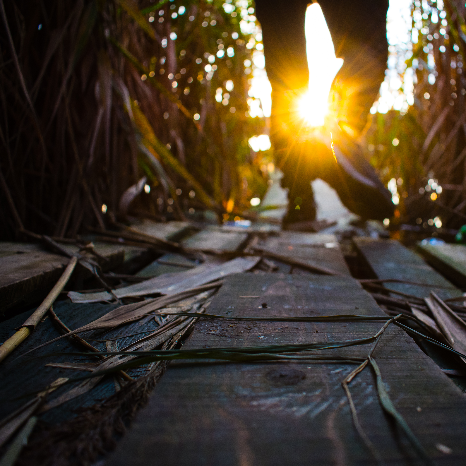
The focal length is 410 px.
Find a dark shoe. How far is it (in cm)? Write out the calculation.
Position in the image: (356, 179)
Opposite edges: (330, 128), (380, 219)
Apparent span = √((380 - 330)² + (219 - 128)²) = 104 px
Actual span ≈ 24.3 cm
Depth = focal length × actual span / apparent span = 410 × 24.3 / 104 = 95.8 cm
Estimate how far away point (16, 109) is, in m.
0.600
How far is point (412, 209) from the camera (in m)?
1.228
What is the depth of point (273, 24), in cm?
77.8
